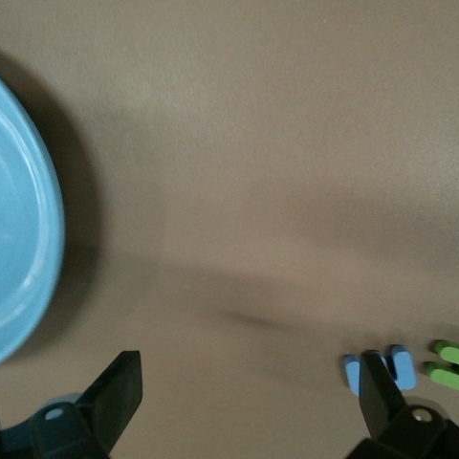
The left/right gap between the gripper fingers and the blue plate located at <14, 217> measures 135 mm to the left.
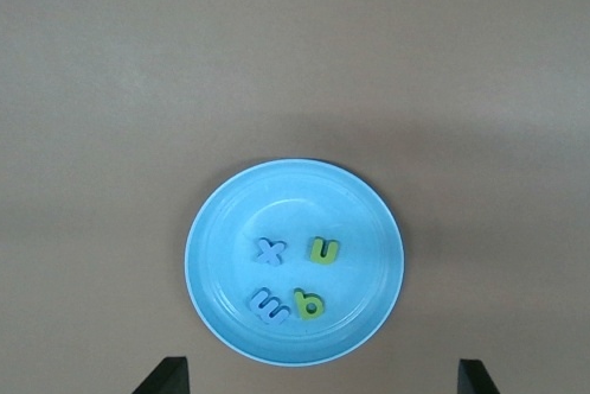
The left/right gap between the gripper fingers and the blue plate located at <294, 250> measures 45 mm to the left.
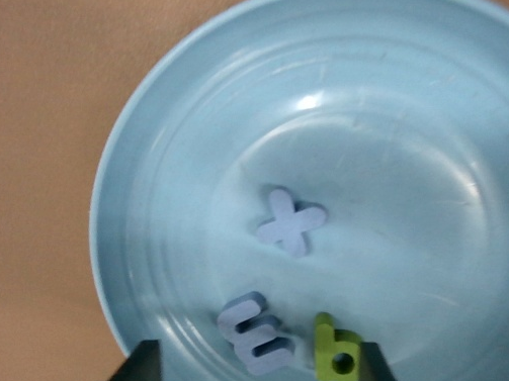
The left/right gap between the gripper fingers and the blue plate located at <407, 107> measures 57 mm to the right.
